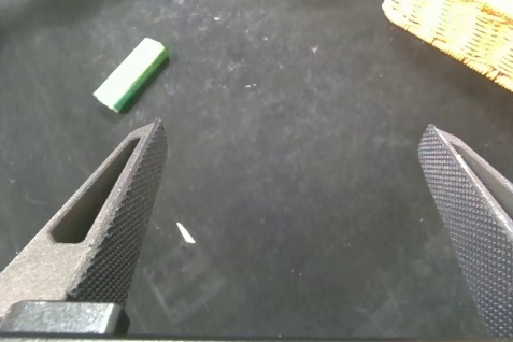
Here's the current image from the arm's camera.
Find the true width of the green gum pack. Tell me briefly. Probably around 3.3 cm.
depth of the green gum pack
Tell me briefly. That's 34.4 cm.
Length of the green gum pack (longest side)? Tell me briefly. 8.4 cm, roughly.
